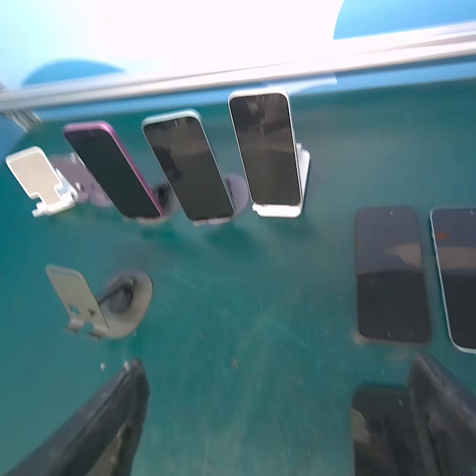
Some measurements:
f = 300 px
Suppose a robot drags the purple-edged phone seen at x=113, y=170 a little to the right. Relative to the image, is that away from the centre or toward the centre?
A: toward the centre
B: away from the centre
A
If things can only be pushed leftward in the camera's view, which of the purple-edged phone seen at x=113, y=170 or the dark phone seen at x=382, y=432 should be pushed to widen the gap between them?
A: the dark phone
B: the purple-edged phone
B
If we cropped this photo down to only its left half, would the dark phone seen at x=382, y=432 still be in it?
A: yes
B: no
B
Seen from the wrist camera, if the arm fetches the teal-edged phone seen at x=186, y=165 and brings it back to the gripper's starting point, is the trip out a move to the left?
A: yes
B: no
A
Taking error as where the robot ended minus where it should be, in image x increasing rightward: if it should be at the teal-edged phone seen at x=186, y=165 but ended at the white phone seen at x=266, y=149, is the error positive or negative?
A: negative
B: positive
B
